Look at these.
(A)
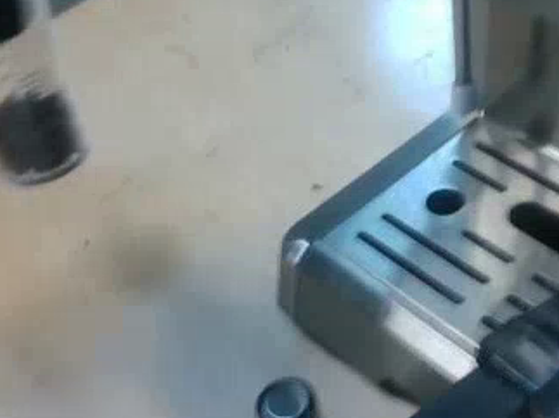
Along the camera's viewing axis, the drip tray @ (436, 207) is 0.494 m out.
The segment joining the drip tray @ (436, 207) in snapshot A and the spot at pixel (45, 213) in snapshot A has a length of 0.253 m.
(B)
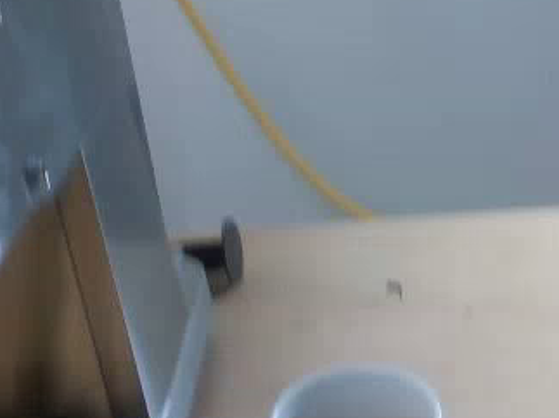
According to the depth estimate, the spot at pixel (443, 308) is 0.720 m from the camera.
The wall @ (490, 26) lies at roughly 1.260 m from the camera.
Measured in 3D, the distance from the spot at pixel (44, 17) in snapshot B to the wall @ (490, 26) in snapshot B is 0.871 m.
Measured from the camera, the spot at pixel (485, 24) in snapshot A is 0.476 m away.
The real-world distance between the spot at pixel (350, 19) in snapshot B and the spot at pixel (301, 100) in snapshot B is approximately 0.121 m.
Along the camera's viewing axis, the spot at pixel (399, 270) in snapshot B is 0.770 m out.
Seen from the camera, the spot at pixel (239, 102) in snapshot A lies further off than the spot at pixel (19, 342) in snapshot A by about 0.113 m.
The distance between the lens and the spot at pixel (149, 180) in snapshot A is 0.636 m.
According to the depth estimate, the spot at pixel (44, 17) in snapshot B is 0.474 m from the camera.
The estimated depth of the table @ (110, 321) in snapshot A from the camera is 0.558 m.
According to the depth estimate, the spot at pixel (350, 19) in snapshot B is 1.263 m from the camera.
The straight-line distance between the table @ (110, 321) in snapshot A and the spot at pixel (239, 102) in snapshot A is 0.183 m.
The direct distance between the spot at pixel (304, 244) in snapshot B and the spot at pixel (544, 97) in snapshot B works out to 0.596 m.
